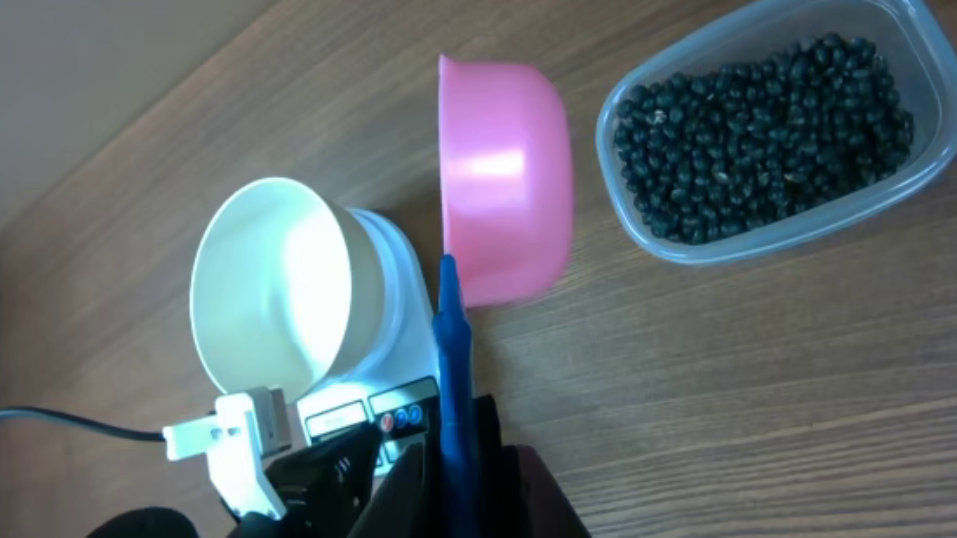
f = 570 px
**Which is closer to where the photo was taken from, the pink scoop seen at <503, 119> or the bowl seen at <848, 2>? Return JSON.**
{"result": "pink scoop"}

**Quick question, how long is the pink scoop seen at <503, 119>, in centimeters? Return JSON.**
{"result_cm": 6.2}

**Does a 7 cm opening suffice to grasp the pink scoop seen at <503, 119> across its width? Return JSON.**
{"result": true}

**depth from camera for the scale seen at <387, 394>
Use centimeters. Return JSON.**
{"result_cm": 44.3}

